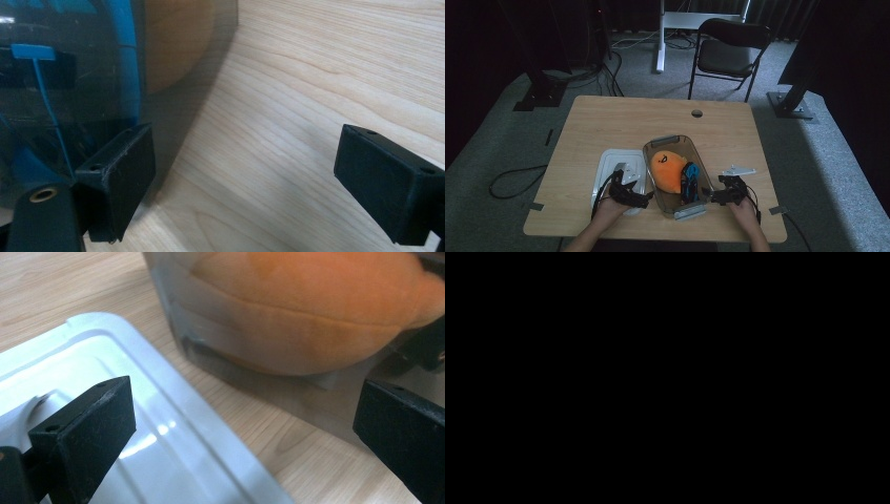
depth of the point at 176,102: 17 cm
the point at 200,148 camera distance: 15 cm
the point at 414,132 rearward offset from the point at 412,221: 6 cm
